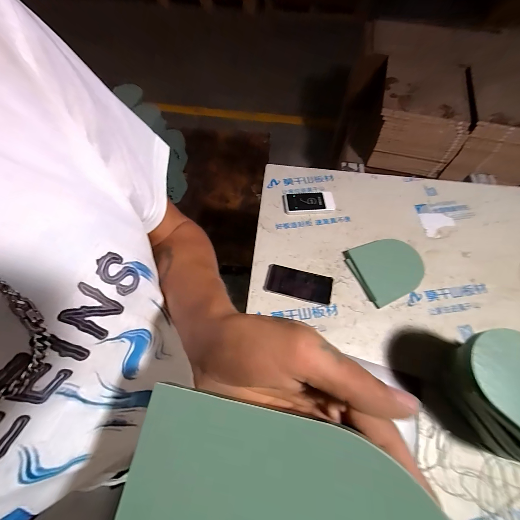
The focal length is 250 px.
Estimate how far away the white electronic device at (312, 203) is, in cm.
75.2
